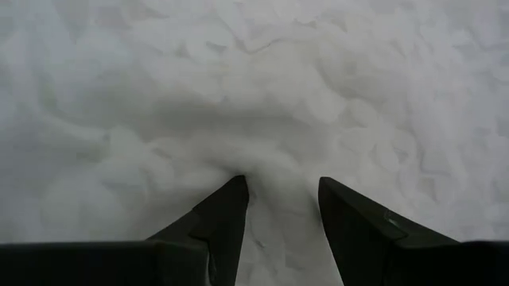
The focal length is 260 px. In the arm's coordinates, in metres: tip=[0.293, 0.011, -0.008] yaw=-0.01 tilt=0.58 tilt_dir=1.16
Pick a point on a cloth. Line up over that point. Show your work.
Cloth: pixel (283, 191)
Going straight down, the gripper lands at: (280, 190)
Error right in the image ≈ 0.001 m
Error up in the image ≈ 0.000 m
Image right, in the arm's axes = (cos(yaw), sin(yaw)) = (cos(-0.01), sin(-0.01)) = (1.000, -0.010)
Image up, in the arm's axes = (-sin(yaw), cos(yaw)) = (0.010, 1.000)
Move = error right · image right + error up · image up = 0.001 · (1.000, -0.010) + 0.000 · (0.010, 1.000) = (0.001, 0.000) m
New position = tip + move = (0.293, 0.011) + (0.001, 0.000) = (0.294, 0.011) m
Distance to move = √(0.001² + 0.000²) = 0.001 m
Lined up already (within 0.02 m)? 0.001 < 0.02, so yes
